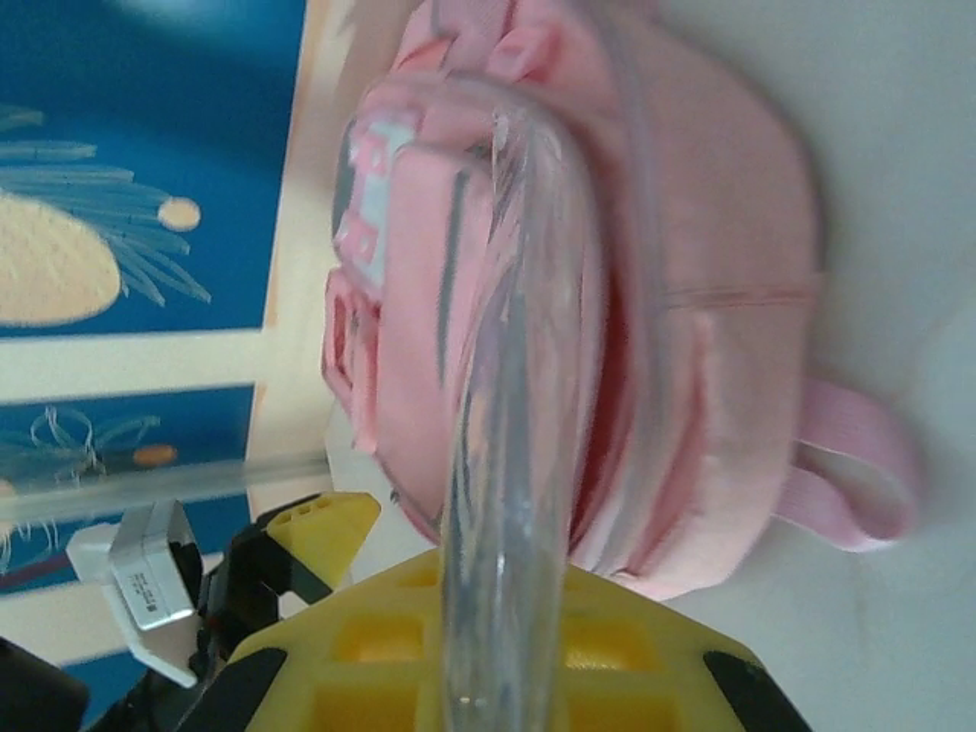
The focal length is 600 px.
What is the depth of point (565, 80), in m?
0.290
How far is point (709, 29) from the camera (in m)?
0.276
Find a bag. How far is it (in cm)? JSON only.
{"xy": [565, 80], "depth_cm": 29.0}
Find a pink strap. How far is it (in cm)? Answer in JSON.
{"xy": [851, 491], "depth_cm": 23.1}
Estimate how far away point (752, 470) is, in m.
0.227
